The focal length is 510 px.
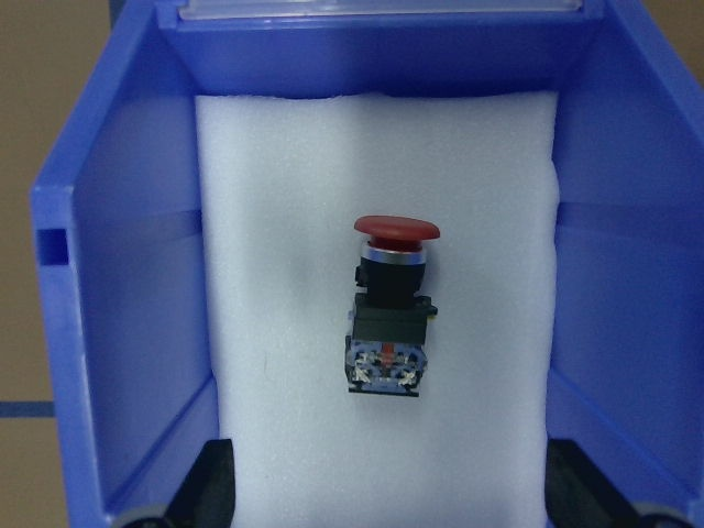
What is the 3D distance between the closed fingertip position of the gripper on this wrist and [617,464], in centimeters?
9.7

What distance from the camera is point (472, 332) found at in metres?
0.257

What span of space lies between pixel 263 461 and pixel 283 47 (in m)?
0.200

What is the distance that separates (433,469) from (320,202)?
14.9 centimetres

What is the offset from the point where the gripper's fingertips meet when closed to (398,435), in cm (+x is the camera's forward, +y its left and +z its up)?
(10.3, -1.0, -3.0)

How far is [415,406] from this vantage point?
26.2cm

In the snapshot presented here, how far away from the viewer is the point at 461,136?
0.797 feet

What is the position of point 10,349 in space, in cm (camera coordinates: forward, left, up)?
(28.6, 19.4, -4.7)

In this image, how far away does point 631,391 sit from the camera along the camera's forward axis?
0.187 m

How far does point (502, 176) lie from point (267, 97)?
118 mm

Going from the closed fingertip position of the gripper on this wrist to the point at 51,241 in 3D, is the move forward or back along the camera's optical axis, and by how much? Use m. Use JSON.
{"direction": "back", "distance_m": 0.018}

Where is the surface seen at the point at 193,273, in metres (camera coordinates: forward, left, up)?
(0.236, 0.075, -0.003)

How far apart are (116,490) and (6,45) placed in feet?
0.778

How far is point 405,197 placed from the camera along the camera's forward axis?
247mm

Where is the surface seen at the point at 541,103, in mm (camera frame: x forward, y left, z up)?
(240, -88, 76)

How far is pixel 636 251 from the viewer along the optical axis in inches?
7.21

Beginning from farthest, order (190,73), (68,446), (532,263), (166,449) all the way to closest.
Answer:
(532,263) → (190,73) → (166,449) → (68,446)

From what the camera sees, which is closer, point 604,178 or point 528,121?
point 604,178

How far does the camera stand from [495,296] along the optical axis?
254 millimetres

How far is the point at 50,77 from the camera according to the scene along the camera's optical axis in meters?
0.266

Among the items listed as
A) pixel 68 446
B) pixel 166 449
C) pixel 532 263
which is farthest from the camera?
pixel 532 263

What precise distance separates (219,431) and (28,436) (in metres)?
0.124

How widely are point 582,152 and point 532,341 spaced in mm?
95

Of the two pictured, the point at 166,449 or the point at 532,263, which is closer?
the point at 166,449

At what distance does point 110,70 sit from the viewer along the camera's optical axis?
0.574 ft

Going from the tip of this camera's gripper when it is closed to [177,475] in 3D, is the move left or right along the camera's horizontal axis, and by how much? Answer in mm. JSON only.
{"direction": "left", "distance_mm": 85}

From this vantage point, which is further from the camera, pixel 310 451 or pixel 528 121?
pixel 310 451
